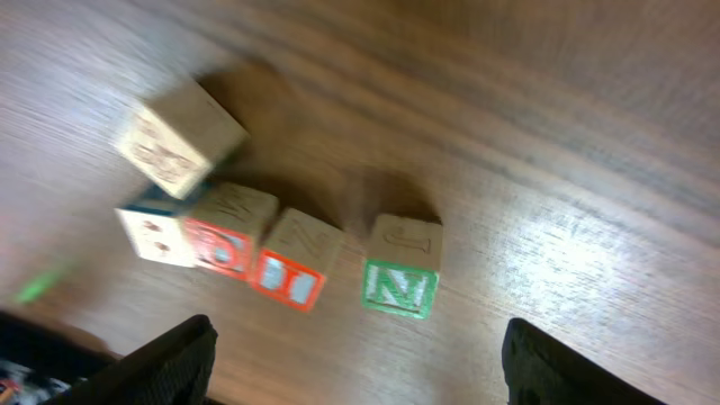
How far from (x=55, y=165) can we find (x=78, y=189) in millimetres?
16

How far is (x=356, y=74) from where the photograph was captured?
0.428 ft

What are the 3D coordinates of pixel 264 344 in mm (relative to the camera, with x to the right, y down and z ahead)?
(-64, 100, 253)

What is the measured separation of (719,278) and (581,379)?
12.8 centimetres

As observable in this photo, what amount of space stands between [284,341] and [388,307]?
12.1cm

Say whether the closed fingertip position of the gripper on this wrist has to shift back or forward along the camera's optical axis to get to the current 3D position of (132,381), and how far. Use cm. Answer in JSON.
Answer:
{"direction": "back", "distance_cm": 3.3}

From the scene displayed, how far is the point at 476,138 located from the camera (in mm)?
133

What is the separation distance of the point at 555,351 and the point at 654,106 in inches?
3.54

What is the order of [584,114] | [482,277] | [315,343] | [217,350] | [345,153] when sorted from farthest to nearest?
[217,350], [315,343], [482,277], [345,153], [584,114]

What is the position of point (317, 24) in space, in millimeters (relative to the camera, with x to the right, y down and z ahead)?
(-13, -60, 124)

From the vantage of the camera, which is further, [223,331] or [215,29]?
[223,331]

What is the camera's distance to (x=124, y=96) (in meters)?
0.160

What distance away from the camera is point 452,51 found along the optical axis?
0.119 meters

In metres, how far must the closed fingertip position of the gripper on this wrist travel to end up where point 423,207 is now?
0.075

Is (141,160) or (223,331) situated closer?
(141,160)

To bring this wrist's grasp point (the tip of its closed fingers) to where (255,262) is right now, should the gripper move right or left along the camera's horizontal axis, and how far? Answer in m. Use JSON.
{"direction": "left", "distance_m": 0.044}

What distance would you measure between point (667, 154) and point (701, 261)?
0.170 feet

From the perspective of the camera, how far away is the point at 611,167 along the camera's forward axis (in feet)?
0.417

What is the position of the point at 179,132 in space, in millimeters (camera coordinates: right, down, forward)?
(-63, -25, 129)

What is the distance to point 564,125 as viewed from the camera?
0.404 feet

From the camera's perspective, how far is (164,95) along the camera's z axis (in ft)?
0.435

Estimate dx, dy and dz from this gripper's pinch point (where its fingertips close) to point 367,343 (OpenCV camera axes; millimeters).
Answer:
(7, 52, 128)

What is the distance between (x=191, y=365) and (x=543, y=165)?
0.128m

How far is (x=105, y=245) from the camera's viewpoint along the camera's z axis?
232 millimetres

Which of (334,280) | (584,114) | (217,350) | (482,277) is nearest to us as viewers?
(584,114)

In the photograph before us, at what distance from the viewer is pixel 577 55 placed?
0.363 feet

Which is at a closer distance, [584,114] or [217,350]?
[584,114]
